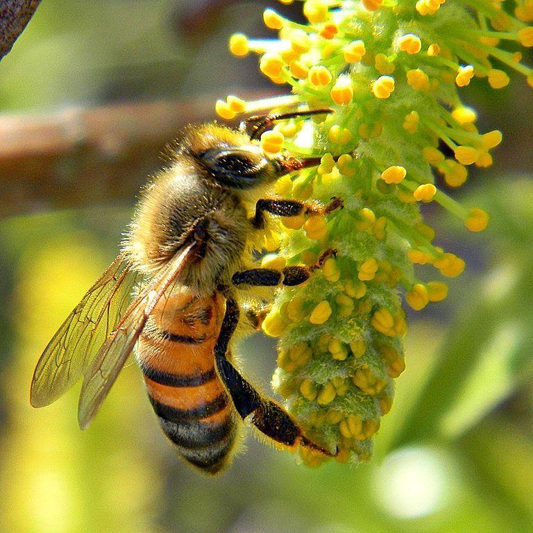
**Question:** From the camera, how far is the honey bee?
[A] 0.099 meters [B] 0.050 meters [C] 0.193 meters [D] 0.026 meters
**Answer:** [B] 0.050 meters

